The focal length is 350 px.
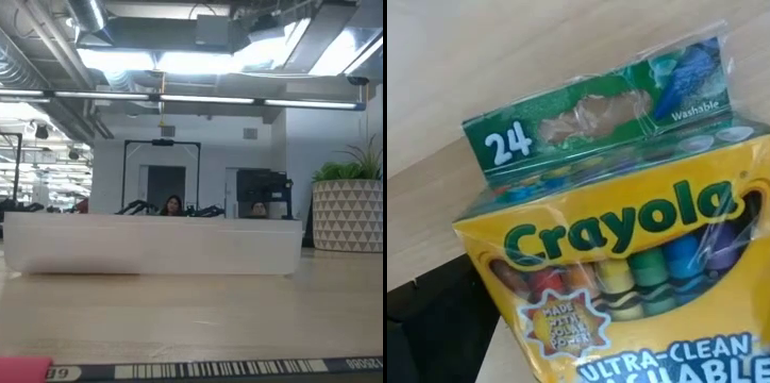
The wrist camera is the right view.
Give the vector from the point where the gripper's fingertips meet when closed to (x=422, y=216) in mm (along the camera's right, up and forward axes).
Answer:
(-67, 12, 6)

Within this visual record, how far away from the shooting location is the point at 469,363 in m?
0.079

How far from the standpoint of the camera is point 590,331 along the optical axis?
8.5 cm

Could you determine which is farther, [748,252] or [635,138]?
[635,138]

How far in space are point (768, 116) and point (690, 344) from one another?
6.5 centimetres

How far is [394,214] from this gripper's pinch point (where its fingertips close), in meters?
0.078

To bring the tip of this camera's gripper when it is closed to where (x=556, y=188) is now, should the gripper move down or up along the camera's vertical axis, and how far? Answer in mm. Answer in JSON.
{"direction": "up", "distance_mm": 21}

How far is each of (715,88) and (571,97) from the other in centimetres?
3.8

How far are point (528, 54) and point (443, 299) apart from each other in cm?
6.4

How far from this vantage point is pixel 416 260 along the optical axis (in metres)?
0.122

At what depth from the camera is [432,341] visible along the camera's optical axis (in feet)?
0.212

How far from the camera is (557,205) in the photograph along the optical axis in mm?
76

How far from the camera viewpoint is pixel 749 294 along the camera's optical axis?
0.076m

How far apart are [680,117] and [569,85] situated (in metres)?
0.031

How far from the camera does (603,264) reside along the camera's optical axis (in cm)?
7.8

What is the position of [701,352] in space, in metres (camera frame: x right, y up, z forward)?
(0.030, -0.040, 0.082)

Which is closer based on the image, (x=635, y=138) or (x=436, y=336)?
(x=436, y=336)

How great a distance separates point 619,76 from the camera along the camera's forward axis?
9.1 centimetres

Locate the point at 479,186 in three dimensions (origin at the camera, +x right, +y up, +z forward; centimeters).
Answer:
(-3.0, 0.1, 10.9)

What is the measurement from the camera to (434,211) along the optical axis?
114 mm

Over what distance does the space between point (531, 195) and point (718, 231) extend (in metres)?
0.043

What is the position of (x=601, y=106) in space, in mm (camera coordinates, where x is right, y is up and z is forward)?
(6, 23, 94)

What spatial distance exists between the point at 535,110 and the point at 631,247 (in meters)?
0.047

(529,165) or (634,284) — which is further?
(529,165)

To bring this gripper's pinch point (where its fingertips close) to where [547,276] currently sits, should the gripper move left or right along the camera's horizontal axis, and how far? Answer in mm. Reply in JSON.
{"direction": "left", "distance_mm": 24}
